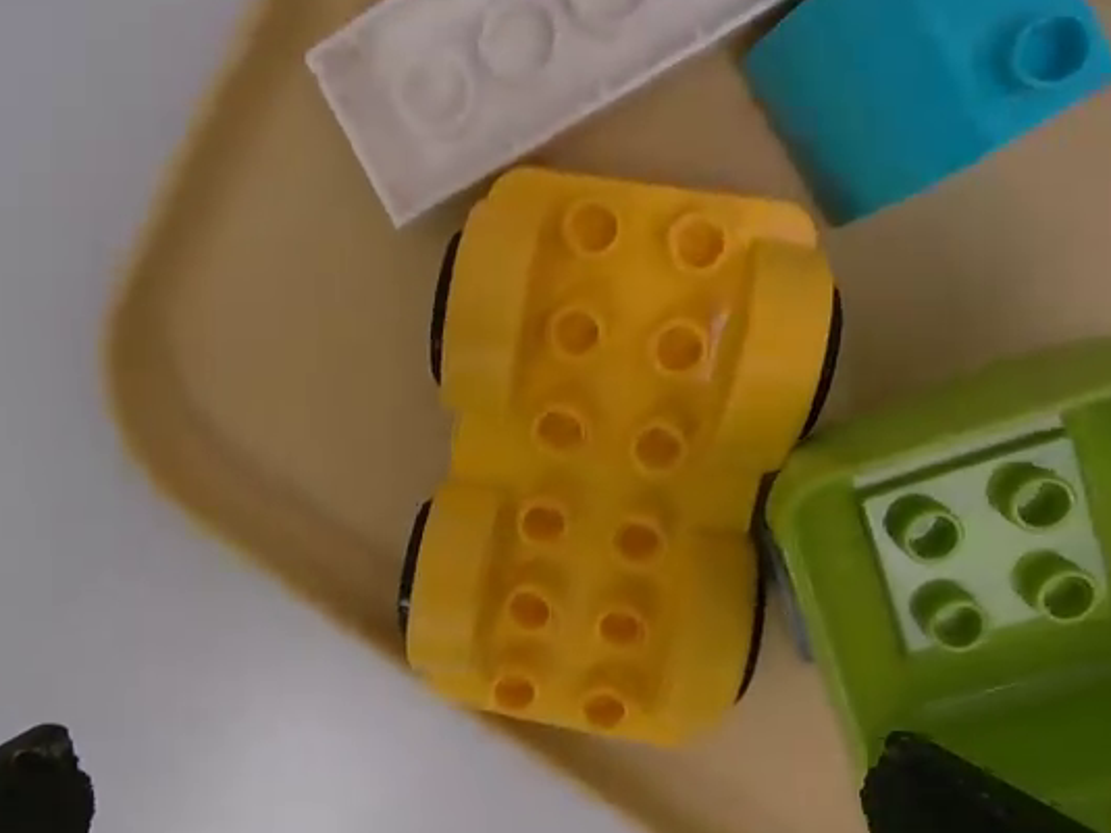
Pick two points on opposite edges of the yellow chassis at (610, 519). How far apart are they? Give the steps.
Actual size ≈ 9.3 cm
Endpoints: (581, 732), (657, 186)
Apparent size = √((657 - 581)² + (732 - 186)²) = 551 px
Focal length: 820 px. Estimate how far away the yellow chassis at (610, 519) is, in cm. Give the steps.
Distance from the camera = focal length · actual size / apparent size = 820 · 9.3 / 551 = 13.8 cm
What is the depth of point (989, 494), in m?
0.112
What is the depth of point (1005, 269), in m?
0.138
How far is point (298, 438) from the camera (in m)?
0.167
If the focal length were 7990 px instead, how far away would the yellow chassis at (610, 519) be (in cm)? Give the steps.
Distance from the camera = focal length · actual size / apparent size = 7990 · 9.3 / 551 = 134.9 cm
